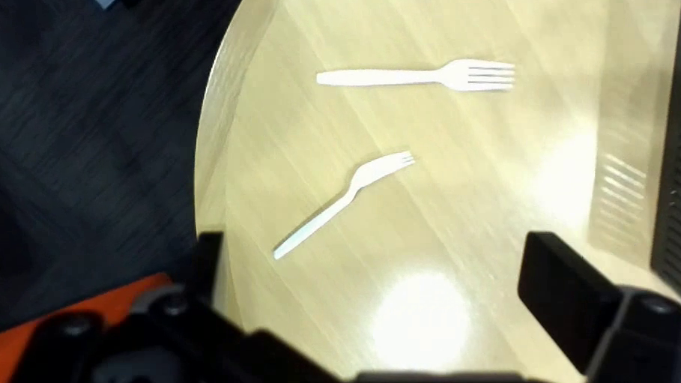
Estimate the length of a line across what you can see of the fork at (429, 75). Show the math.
True span ≈ 16.3 cm
Opposite edges: (317, 75), (513, 75)
Span in pixels = 513 - 317 = 196 px
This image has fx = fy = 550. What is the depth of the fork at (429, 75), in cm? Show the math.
Distance from the camera = focal length × true span / span in pixels = 550 × 16.3 / 196 = 45.7 cm
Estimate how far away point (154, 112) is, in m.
1.059
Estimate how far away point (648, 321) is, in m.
0.109
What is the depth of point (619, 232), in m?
0.485
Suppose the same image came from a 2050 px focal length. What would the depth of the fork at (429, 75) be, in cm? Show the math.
Distance from the camera = focal length × true span / span in pixels = 2050 × 16.3 / 196 = 170.5 cm
